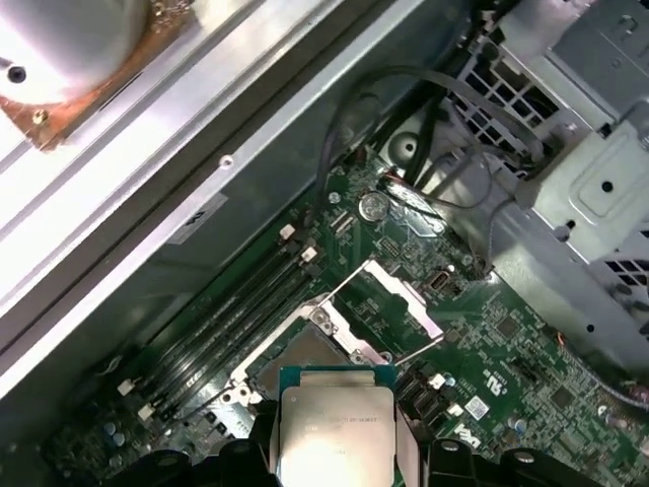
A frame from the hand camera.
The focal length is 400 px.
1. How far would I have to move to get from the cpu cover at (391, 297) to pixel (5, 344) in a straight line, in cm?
Roughly 21 cm in a straight line.
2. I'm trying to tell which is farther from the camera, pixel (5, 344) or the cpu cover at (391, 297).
The farther one is the cpu cover at (391, 297).
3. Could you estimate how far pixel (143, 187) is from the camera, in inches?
About 5 in from the camera.
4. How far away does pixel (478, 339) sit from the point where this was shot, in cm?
27 cm, roughly.
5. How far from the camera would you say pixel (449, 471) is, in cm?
Roughly 10 cm.
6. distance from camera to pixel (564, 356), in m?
The depth is 0.27 m.
